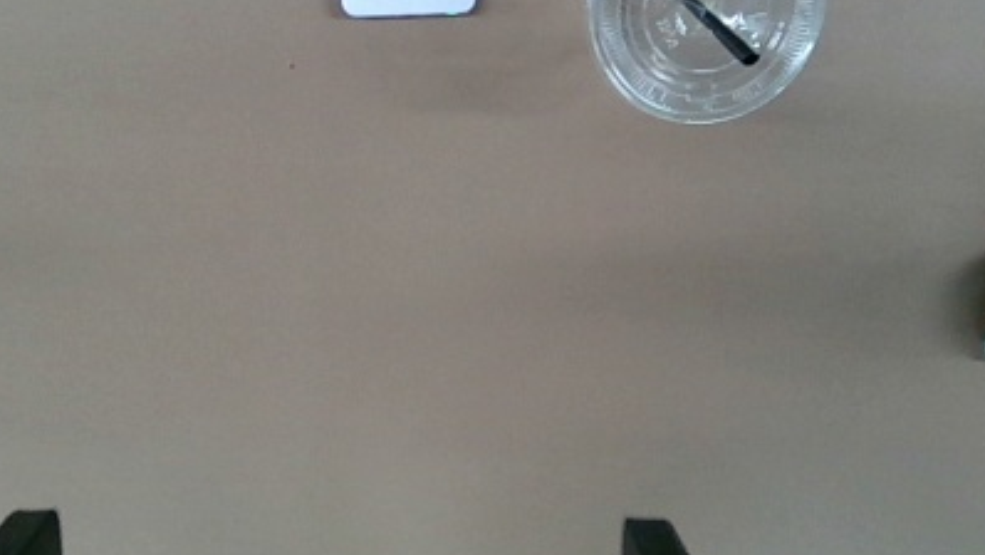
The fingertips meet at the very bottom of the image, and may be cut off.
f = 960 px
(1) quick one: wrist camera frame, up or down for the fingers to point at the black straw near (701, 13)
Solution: up
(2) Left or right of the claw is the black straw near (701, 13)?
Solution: right
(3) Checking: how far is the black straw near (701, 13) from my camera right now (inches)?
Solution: 15.7 inches
